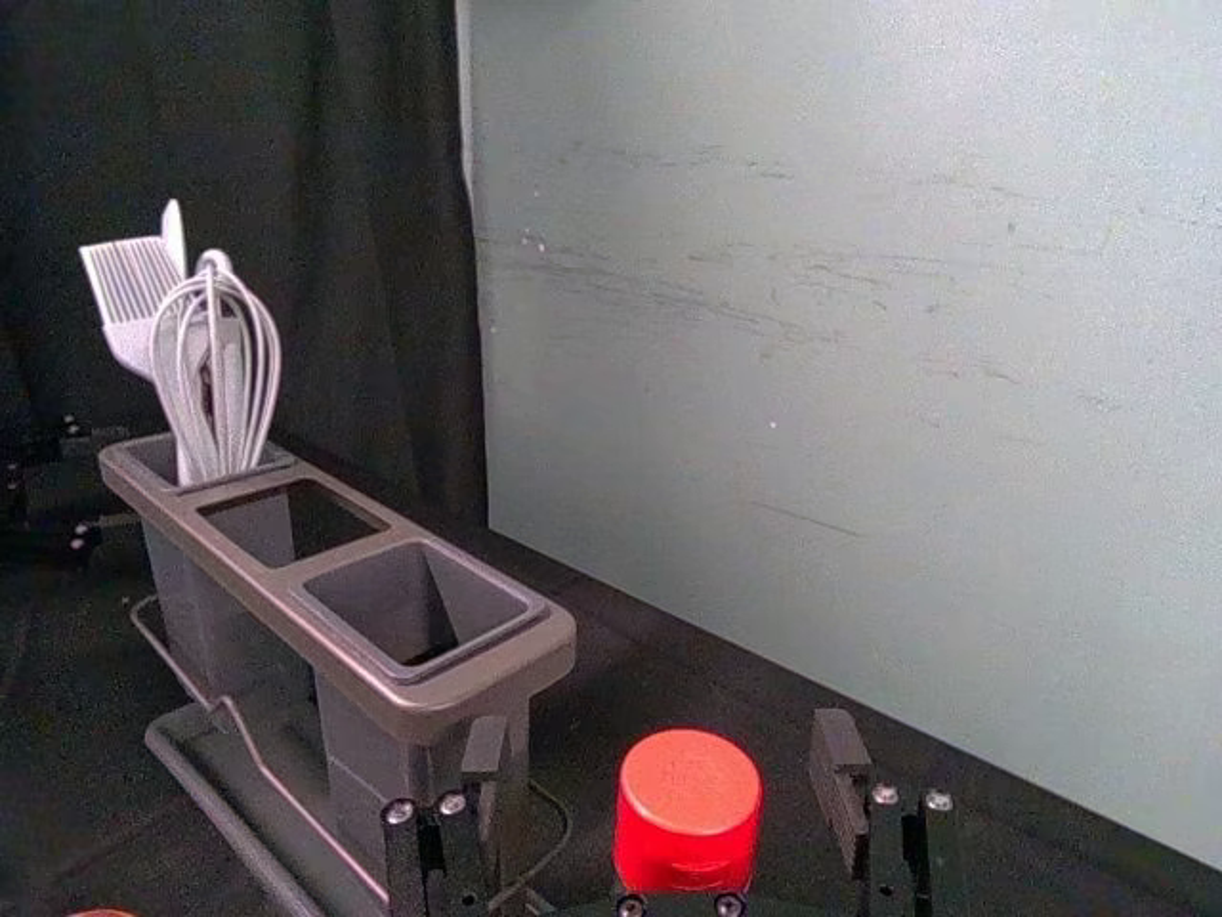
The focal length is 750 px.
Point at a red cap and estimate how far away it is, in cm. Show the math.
Location: (688, 810)
Opposite edges: (616, 810), (761, 814)
Size in pixels = sqrt((761 - 616)^2 + (814 - 810)^2) = 145 px
True size: about 2.8 cm
Distance from the camera = focal length * true size / size in pixels = 750 * 2.8 / 145 = 14.5 cm
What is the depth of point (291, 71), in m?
0.807
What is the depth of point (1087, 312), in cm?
56.1
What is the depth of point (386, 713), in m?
0.186
